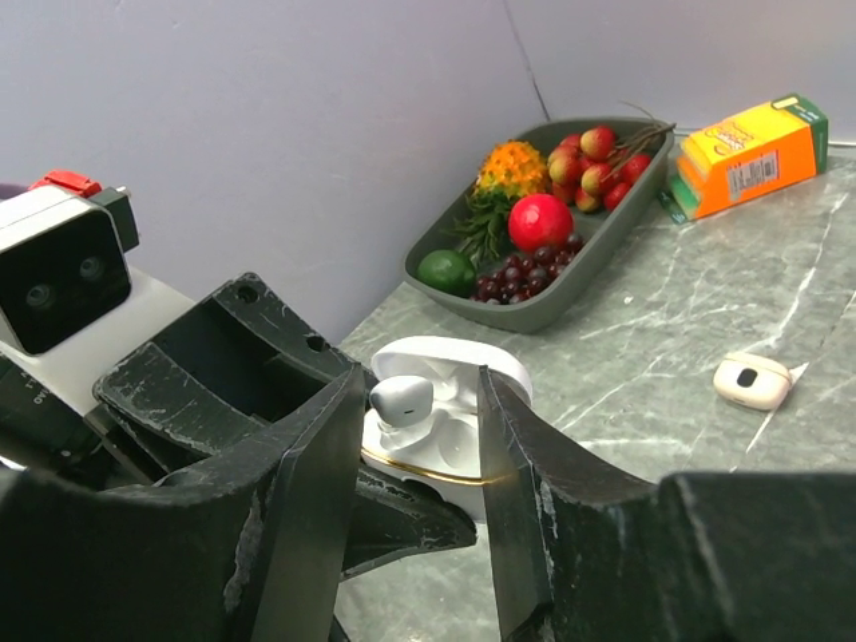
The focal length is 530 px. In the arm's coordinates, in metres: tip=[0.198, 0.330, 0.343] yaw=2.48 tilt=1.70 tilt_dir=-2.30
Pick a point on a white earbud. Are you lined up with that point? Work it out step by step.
White earbud: at (403, 400)
Where the gripper would land if it went straight down: (441, 410)
Offset right in the image ≈ -0.008 m
Offset up in the image ≈ 0.000 m
Image right, in the arm's axes = (cos(yaw), sin(yaw)) = (cos(2.48), sin(2.48)) = (-0.789, 0.614)
Image up, in the arm's axes = (-sin(yaw), cos(yaw)) = (-0.614, -0.789)
Move = offset right · image right + offset up · image up = -0.008 · (-0.789, 0.614) + 0.000 · (-0.614, -0.789) = (0.006, -0.005) m
New position = tip + move = (0.198, 0.330) + (0.006, -0.005) = (0.204, 0.325) m
Length of the move = √(0.006² + (-0.005)²) = 0.008 m
Lined up (within 0.02 m)? 0.008 < 0.02, so yes
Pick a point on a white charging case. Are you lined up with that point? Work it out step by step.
White charging case: at (442, 460)
Where the gripper would land if it went straight down: (441, 410)
Offset right in the image ≈ -0.003 m
Offset up in the image ≈ -0.012 m
Image right, in the arm's axes = (cos(yaw), sin(yaw)) = (cos(2.48), sin(2.48)) = (-0.789, 0.614)
Image up, in the arm's axes = (-sin(yaw), cos(yaw)) = (-0.614, -0.789)
Move = offset right · image right + offset up · image up = -0.003 · (-0.789, 0.614) + (-0.012) · (-0.614, -0.789) = (0.010, 0.008) m
New position = tip + move = (0.198, 0.330) + (0.010, 0.008) = (0.208, 0.338) m
Length of the move = √(0.010² + 0.008²) = 0.013 m
Lined up (within 0.02 m)? 0.013 < 0.02, so yes
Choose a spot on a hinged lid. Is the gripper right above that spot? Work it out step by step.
Hinged lid: at (450, 361)
Where the gripper would land if it went straight down: (441, 410)
Offset right in the image ≈ 0.009 m
Offset up in the image ≈ 0.007 m
Image right, in the arm's axes = (cos(yaw), sin(yaw)) = (cos(2.48), sin(2.48)) = (-0.789, 0.614)
Image up, in the arm's axes = (-sin(yaw), cos(yaw)) = (-0.614, -0.789)
Move = offset right · image right + offset up · image up = 0.009 · (-0.789, 0.614) + 0.007 · (-0.614, -0.789) = (-0.011, 0.000) m
New position = tip + move = (0.198, 0.330) + (-0.011, 0.000) = (0.187, 0.330) m
Length of the move = √((-0.011)² + 0.000²) = 0.011 m
Lined up (within 0.02 m)? 0.011 < 0.02, so yes
